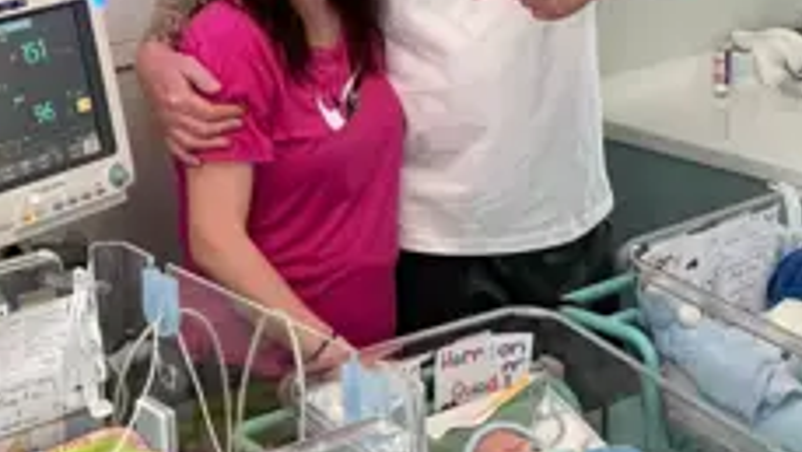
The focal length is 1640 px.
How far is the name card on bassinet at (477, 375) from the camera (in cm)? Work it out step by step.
Edge pixels: (432, 380), (533, 347)
Physical size ≈ 11.5 cm
Apparent size = √((533 − 432)² + (380 − 347)²) = 106 px
Depth = focal length × physical size ÷ apparent size = 1640 × 11.5 ÷ 106 = 177.9 cm
